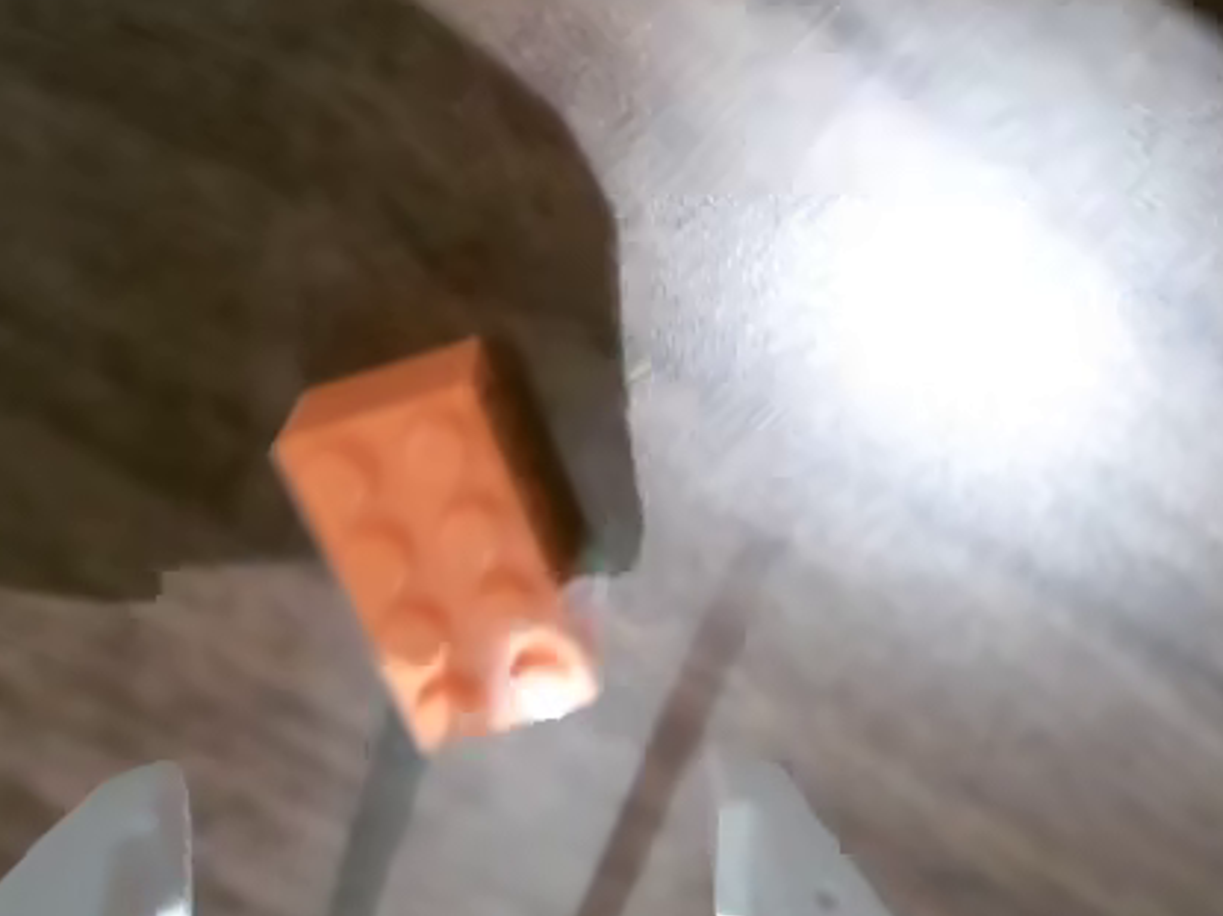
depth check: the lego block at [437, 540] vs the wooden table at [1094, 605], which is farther The wooden table is the farther one.
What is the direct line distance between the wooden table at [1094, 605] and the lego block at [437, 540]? Approximately 7.2 cm.
